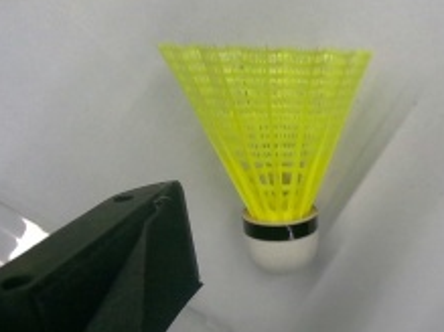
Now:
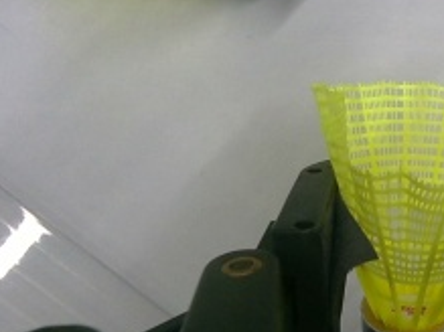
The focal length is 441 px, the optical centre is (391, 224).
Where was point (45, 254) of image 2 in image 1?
out of view
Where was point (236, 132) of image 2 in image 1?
[111, 66]
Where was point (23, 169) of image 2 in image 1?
out of view
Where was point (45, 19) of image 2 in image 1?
out of view
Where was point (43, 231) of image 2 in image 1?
out of view
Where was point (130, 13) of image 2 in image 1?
out of view
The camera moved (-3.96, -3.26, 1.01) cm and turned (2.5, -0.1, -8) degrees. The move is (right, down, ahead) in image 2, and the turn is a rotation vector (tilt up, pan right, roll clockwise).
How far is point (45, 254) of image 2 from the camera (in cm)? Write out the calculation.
Same point in image 1: out of view, so can't triangulate
Depth by eye ≈ 14.4 cm
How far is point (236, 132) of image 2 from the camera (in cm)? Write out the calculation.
Same point in image 1: (111, 66)
Lens distortion: small
With the camera's turn undone = (111, 66) rotated by (-2.5, 0.1, 8) degrees = (140, 51)
Disparity in x = 140 − 236 = -96 px
Pixels from centre = 140 − 391 = -251 px
Depth = (focal length × move right − pixels from centre × move ahead) / disparity = (441 × (-3.96) − (-251) × 1.01) / (-96) = (-1746.36 − (-253.51)) / (-96) = -1492.85 / (-96) = 15.6 cm
